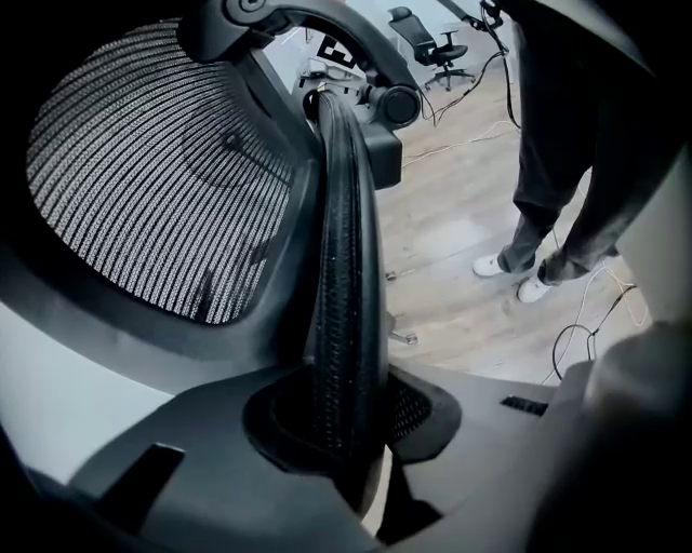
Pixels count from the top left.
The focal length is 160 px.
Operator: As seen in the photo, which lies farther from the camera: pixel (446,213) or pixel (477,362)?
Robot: pixel (446,213)
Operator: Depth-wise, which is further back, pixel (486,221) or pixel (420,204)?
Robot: pixel (420,204)
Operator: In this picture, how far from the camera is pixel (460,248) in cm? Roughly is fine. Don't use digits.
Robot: one hundred three centimetres
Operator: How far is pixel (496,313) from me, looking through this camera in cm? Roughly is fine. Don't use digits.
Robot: eighty centimetres
